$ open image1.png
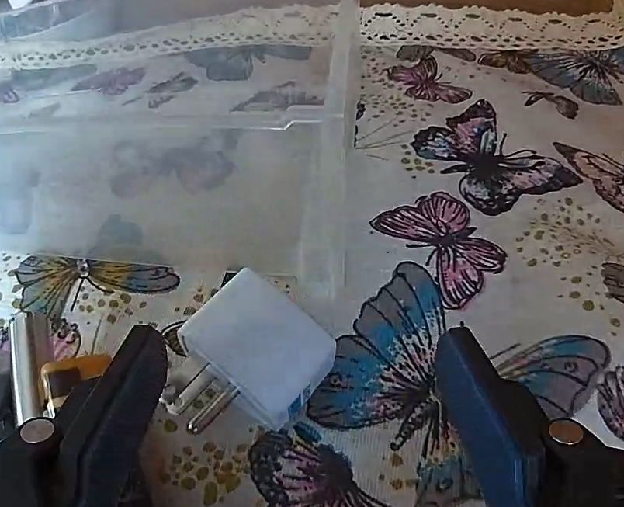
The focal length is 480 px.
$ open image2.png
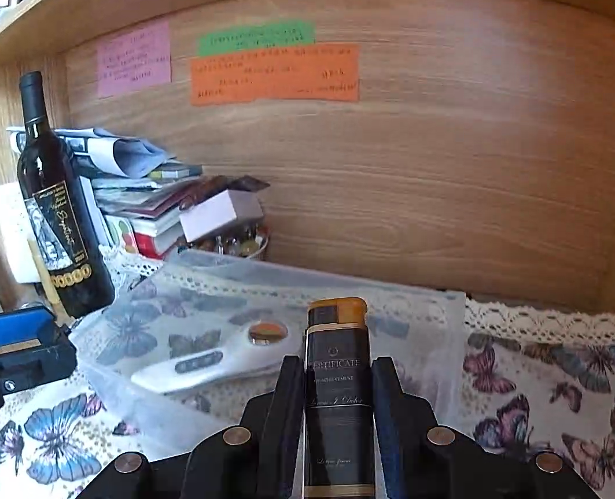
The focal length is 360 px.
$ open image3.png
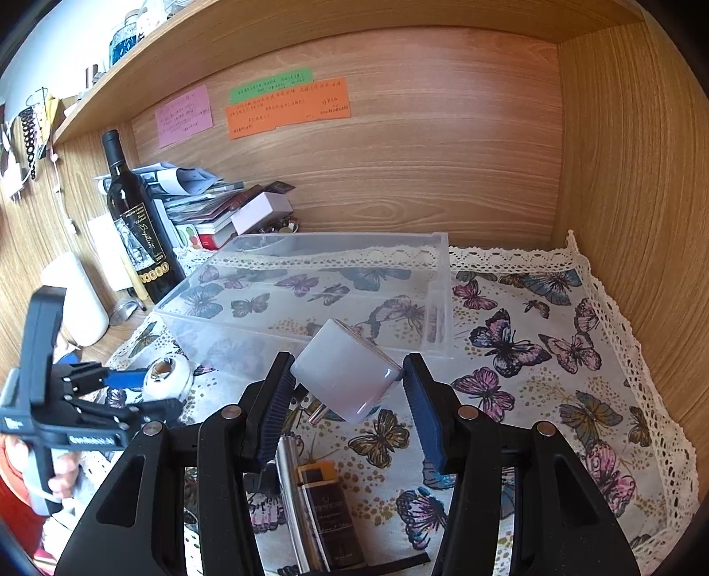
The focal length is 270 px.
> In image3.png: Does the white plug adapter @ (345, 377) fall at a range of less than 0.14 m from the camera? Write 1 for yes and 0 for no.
1
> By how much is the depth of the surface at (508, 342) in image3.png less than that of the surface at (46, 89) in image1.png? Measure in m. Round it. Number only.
0.09
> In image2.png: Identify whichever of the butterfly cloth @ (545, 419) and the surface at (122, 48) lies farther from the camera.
surface at (122, 48)
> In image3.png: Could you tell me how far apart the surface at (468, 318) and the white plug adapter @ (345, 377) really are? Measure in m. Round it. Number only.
0.20
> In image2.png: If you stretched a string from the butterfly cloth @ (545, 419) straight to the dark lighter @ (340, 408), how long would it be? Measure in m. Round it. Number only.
0.22
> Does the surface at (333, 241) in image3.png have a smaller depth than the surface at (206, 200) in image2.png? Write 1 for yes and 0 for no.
1
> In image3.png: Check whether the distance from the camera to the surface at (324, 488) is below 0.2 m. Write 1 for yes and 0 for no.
1
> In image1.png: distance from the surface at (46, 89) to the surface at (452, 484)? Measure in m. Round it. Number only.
0.36
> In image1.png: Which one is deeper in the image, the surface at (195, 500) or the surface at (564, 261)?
surface at (564, 261)
